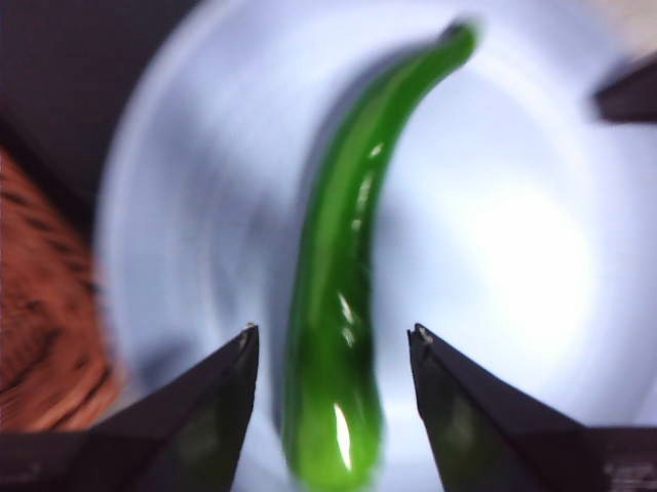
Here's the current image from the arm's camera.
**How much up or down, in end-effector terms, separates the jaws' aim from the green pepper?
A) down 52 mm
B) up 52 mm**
A) down 52 mm

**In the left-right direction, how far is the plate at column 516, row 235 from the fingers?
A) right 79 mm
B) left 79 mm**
A) right 79 mm

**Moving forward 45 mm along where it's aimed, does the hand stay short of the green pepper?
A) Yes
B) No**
B) No

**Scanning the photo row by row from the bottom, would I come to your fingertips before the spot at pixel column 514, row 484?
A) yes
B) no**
B) no

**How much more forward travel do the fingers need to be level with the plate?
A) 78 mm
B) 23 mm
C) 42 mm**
A) 78 mm

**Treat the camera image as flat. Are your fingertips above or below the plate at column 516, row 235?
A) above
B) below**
B) below

